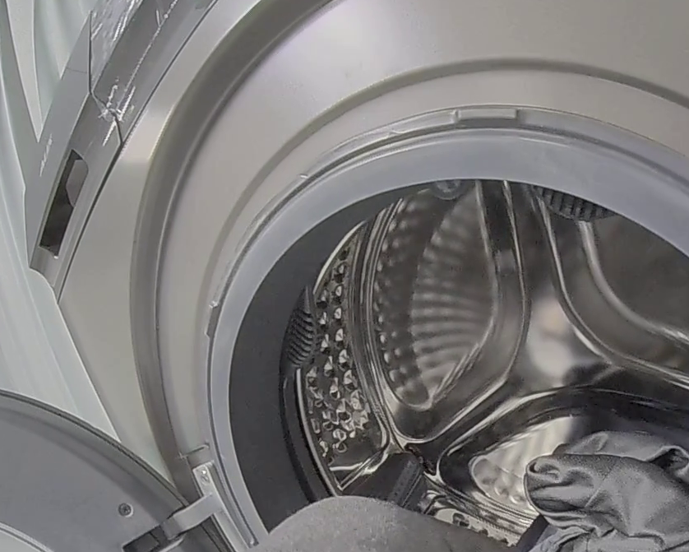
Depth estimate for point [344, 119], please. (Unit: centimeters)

Around 17 cm

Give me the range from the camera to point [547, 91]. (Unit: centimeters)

Around 12 cm

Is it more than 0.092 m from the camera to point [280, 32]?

Yes

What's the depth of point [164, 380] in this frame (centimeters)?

Around 29 cm

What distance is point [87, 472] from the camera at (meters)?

Around 0.25 m

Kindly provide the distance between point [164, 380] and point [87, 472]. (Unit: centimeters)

Around 8 cm

